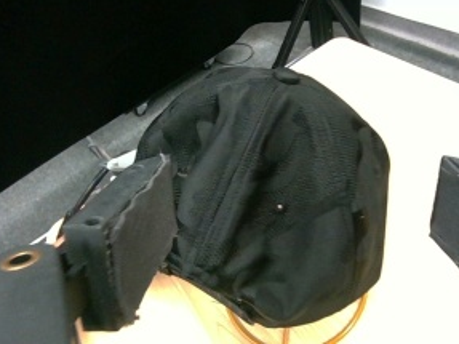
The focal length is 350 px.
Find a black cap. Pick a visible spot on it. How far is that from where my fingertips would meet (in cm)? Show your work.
Where the fingertips would meet: at (300, 172), depth ≈ 11.2 cm
Black cap: at (279, 156), depth ≈ 18.7 cm
Ahead = object depth - fingertip depth = 18.7 - 11.2 = 7.5 cm
Right of the fingertips ≈ -0.5 cm
Down from the fingertips ≈ -0.4 cm
Total distance = √(ahead² + right² + down²) = √(7.5² + (-0.5)² + (-0.4)²) = 7.5 cm
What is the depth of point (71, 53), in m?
1.23
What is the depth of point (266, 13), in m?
1.73
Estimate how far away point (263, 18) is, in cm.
173.7
